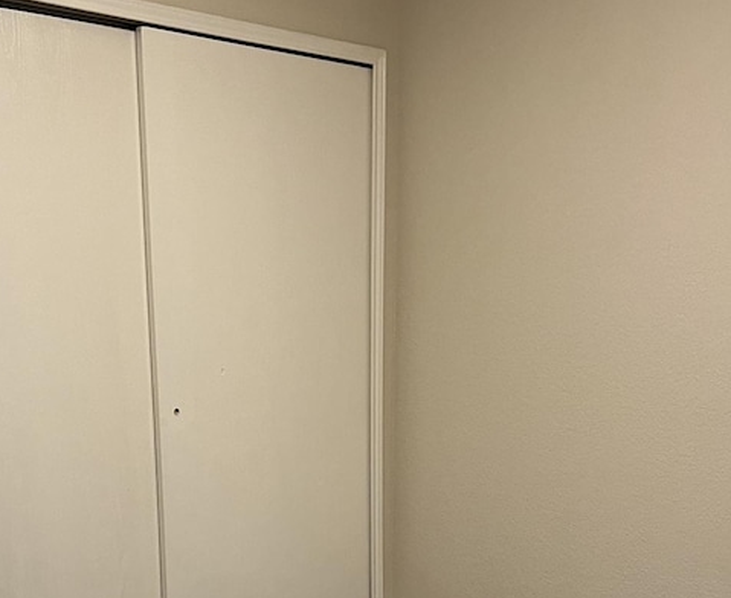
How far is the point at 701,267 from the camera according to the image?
2339mm

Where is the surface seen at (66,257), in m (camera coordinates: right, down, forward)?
(-0.83, -0.12, 2.43)

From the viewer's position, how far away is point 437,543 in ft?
9.99

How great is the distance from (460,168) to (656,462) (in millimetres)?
1116

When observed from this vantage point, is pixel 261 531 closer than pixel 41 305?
No

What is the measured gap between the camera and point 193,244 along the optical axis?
2.65m

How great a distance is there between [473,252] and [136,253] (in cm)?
107

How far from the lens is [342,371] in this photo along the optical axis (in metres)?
3.04

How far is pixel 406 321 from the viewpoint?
312 centimetres

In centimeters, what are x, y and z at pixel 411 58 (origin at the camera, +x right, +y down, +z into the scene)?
(16, -83, 308)

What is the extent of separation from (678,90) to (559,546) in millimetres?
1363

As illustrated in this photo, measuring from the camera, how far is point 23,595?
239 cm

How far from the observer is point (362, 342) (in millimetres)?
3091

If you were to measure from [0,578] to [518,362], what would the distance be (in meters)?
1.63

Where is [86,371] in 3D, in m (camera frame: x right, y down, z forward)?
(-0.79, 0.21, 2.48)

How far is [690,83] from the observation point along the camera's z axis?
235cm

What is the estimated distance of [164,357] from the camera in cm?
260

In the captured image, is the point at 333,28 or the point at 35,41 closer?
the point at 35,41

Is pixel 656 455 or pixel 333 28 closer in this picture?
pixel 656 455

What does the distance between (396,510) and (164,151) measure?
1.52 m

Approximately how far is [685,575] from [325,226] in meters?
1.52
